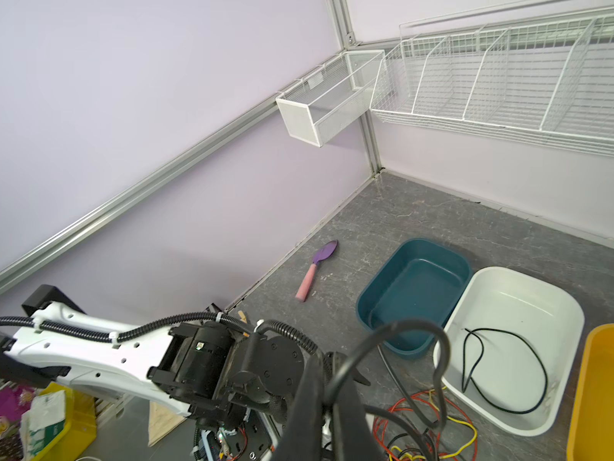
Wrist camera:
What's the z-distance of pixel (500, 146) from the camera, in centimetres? 57.7 centimetres
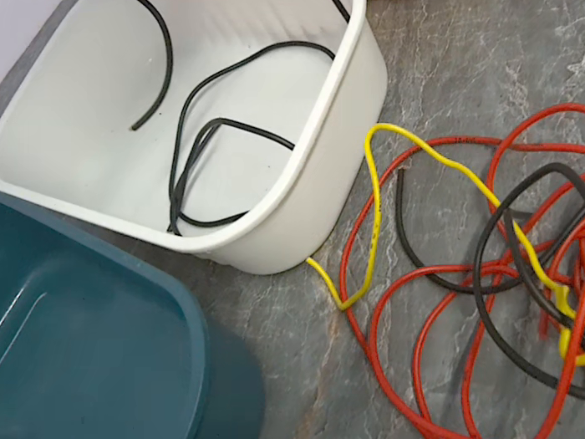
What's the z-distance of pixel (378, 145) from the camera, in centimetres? 30.8 centimetres
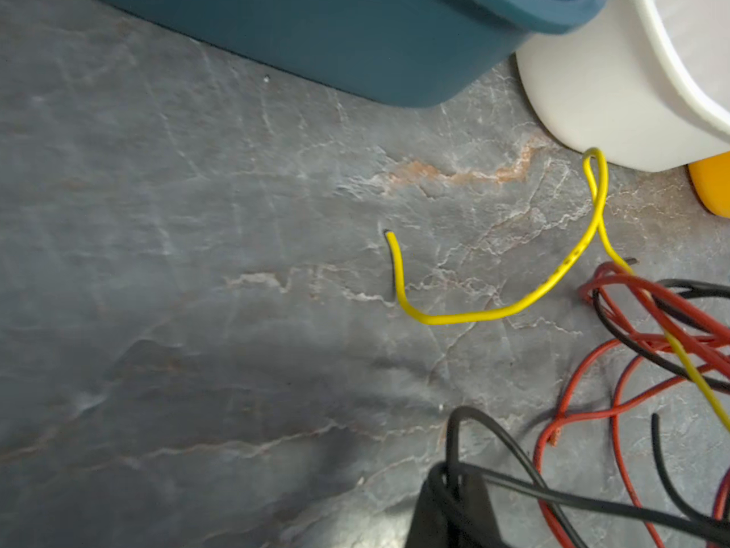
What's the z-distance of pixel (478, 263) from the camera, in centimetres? 14.8 centimetres
